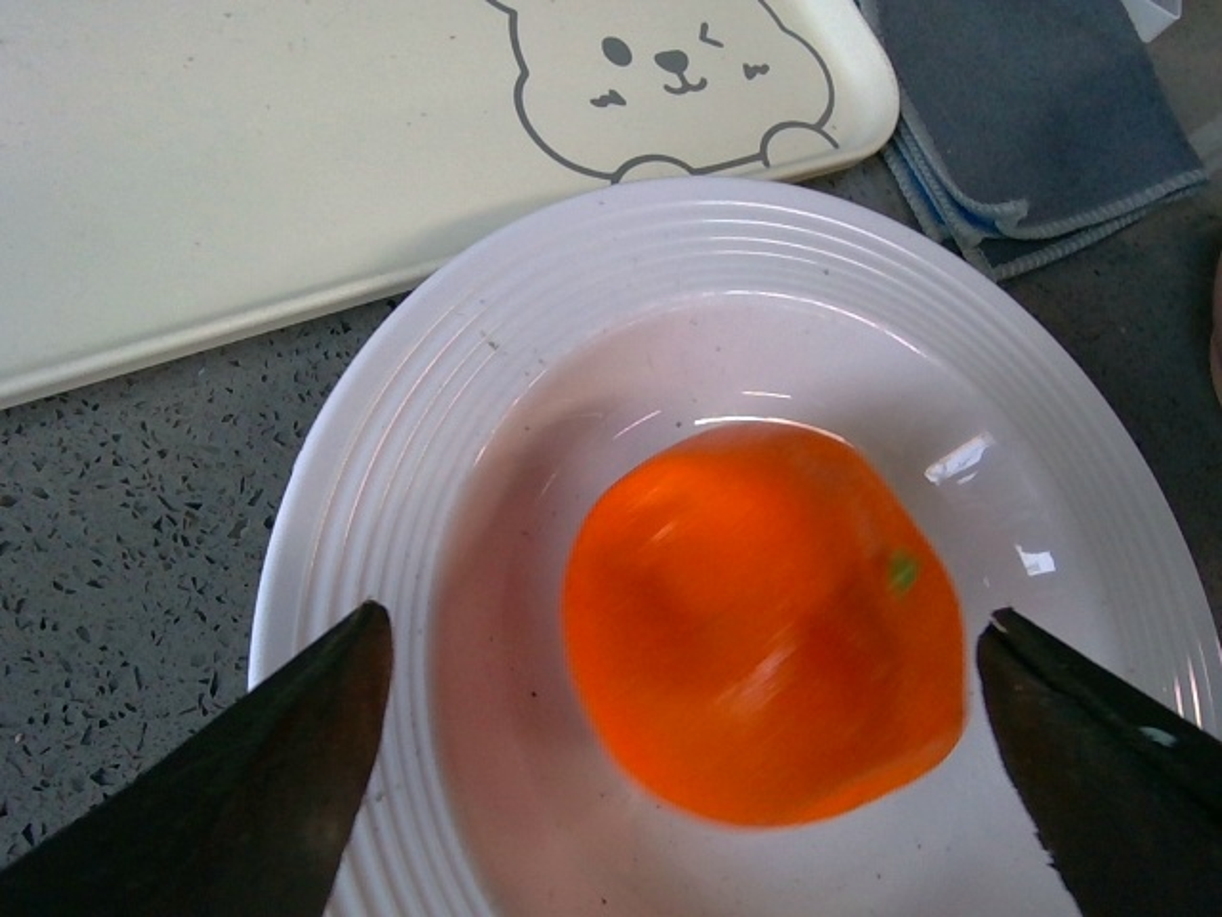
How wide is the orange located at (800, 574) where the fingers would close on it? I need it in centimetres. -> 6.8 centimetres.
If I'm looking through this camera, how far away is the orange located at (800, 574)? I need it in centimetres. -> 12.4 centimetres.
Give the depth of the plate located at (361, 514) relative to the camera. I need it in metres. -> 0.136 metres.
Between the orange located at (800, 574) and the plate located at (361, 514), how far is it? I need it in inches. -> 3.0 inches.
